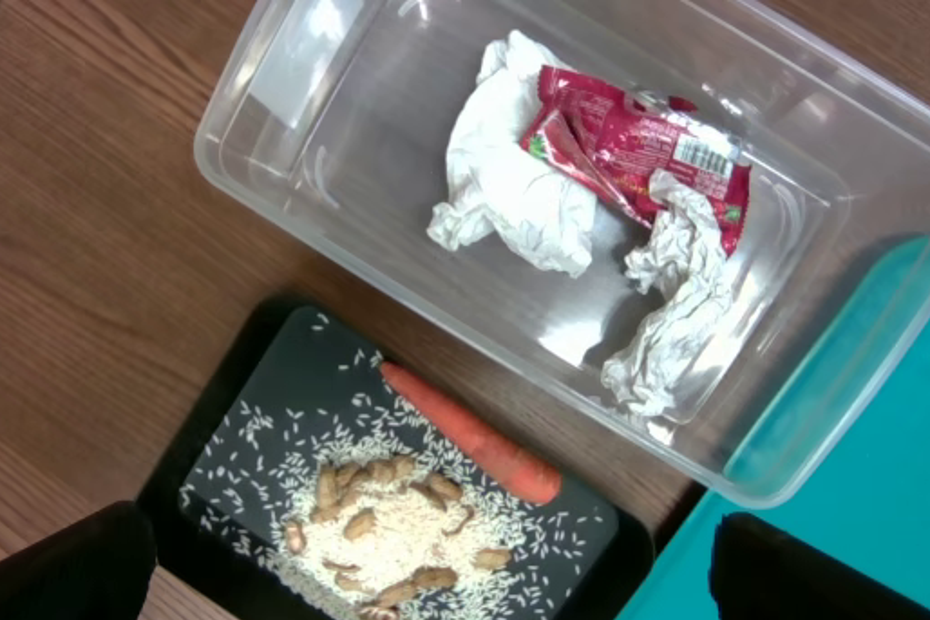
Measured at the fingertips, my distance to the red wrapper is 269 millimeters.
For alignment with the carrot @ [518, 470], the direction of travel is right.
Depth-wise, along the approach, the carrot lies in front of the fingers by 201 millimeters.
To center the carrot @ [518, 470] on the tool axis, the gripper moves 49 millimeters right and 154 millimeters down.
